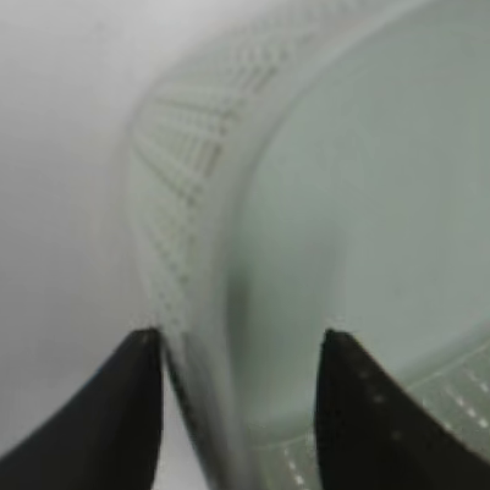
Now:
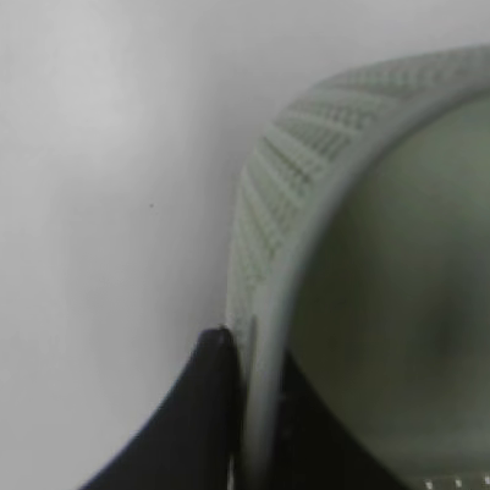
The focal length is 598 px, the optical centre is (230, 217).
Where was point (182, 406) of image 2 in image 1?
on the gripper
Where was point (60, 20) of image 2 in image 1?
out of view
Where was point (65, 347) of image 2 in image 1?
out of view
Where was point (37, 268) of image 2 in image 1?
out of view
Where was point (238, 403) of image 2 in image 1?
on the gripper
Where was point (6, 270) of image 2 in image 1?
out of view
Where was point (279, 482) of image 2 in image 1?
on the gripper
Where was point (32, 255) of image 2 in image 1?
out of view
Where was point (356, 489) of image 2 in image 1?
on the gripper
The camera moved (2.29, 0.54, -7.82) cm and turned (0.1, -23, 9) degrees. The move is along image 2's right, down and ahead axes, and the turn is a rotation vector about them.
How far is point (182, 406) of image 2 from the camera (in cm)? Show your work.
Same point in image 1: it moves with the camera, so can't triangulate
Depth ≈ 8.8 cm
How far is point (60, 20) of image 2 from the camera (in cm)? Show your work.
Same point in image 1: out of view, so can't triangulate
Depth ≈ 20.5 cm
